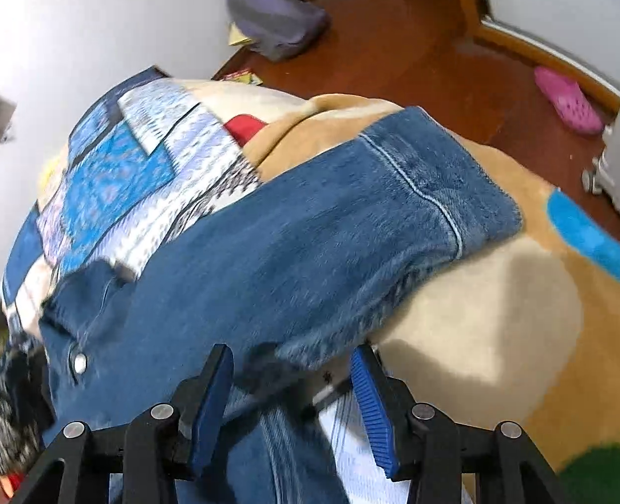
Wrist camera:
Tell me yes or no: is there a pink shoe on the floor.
Yes, a pink shoe is on the floor near the upper right.
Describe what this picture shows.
A gripper with black and blue fingers is positioned over a blue denim garment lying on a colourful blanket, with a reddish-brown floor and a pink shoe in the background.
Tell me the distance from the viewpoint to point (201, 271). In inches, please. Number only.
6
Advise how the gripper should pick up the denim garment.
Pinch a fold of the denim firmly between both fingers and lift slowly so that it doesn't drag the bedding along.
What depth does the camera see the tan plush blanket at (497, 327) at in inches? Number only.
4
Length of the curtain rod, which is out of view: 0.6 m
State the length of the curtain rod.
The curtain rod is 0.6 m long.
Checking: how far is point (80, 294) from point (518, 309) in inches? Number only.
15
